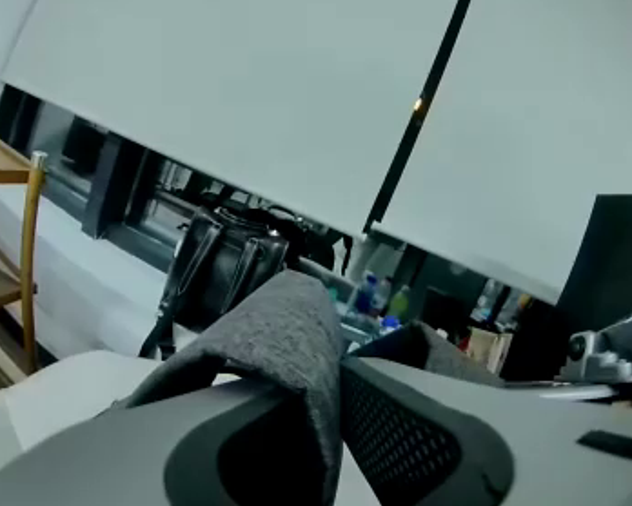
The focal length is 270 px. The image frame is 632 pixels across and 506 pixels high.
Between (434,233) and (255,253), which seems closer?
(255,253)

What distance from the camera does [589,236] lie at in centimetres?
39.5

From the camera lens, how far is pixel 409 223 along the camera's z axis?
65.9cm

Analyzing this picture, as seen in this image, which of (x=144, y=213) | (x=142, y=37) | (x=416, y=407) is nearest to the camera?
(x=416, y=407)

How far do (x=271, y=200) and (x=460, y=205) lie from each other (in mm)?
482

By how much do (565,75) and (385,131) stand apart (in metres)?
0.621

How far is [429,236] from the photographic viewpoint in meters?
0.660

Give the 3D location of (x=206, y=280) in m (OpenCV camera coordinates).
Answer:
(-0.253, 0.066, 0.619)

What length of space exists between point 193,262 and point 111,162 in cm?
50.9

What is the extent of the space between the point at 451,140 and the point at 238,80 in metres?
0.574

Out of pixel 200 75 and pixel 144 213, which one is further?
pixel 144 213

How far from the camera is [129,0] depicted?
23.43 inches

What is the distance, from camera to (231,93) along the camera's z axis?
2.071 ft

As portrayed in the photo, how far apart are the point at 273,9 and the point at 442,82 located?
0.500m

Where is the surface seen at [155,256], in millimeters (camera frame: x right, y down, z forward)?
(-536, 21, 858)

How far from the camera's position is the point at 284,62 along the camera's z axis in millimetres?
603

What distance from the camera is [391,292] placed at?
1089mm

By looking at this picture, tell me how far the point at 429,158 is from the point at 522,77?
0.387 metres

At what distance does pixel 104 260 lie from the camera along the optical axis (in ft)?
2.403

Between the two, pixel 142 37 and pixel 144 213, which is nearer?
pixel 142 37

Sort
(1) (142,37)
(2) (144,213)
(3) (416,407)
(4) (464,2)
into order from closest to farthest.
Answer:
(3) (416,407) → (4) (464,2) → (1) (142,37) → (2) (144,213)

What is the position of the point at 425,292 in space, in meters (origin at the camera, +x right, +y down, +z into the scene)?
(0.447, 0.171, 1.074)

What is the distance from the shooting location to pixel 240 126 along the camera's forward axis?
64.6 cm
